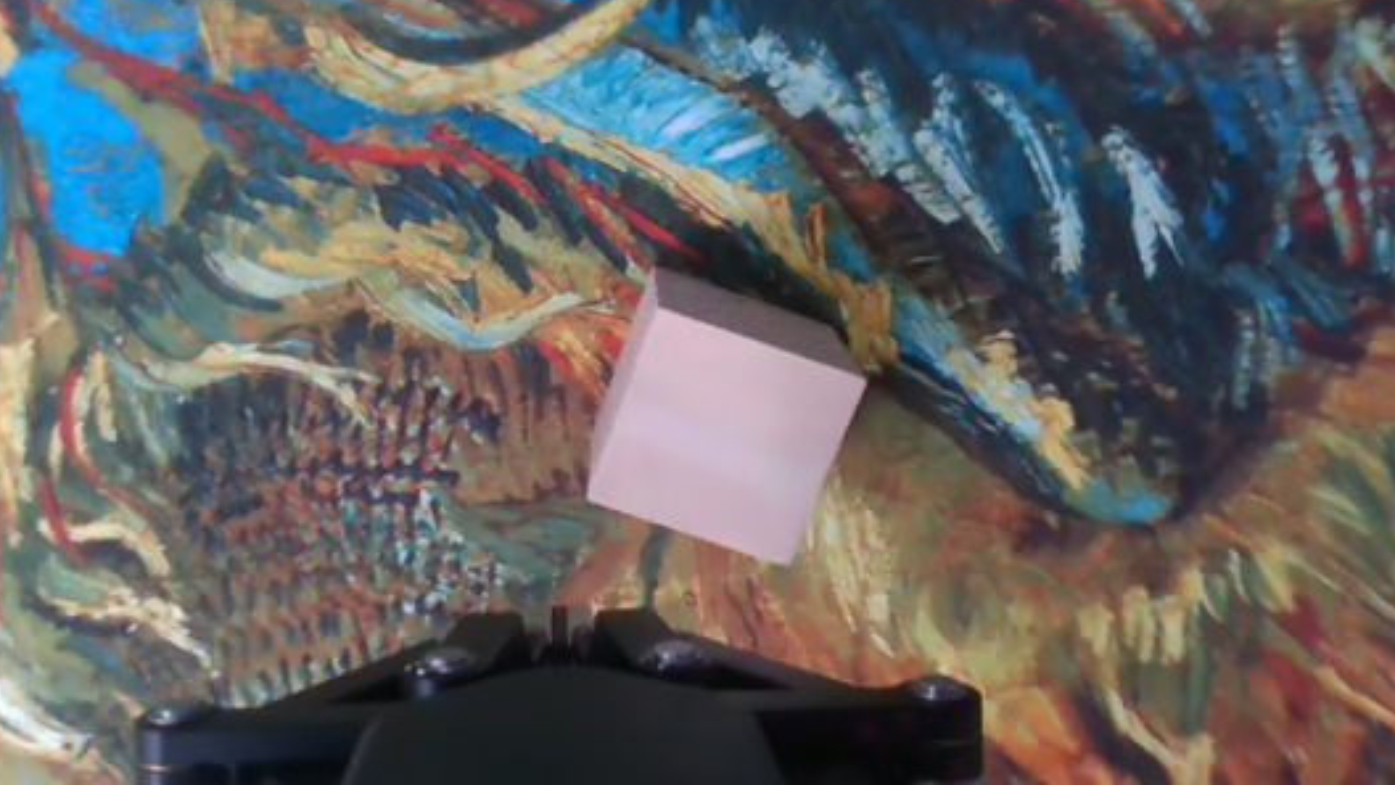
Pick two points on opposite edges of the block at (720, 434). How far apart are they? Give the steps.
Physical span ≈ 7.0 cm
Edges: (686, 532), (765, 305)
Apparent span = √((765 - 686)² + (532 - 305)²) = 240 px
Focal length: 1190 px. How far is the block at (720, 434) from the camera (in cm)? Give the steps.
Distance = focal length · physical span / apparent span = 1190 · 7.0 / 240 = 34.7 cm
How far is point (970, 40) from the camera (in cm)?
34.7
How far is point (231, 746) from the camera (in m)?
0.113
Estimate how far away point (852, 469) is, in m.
0.380
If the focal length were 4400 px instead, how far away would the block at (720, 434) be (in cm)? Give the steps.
Distance = focal length · physical span / apparent span = 4400 · 7.0 / 240 = 128.3 cm
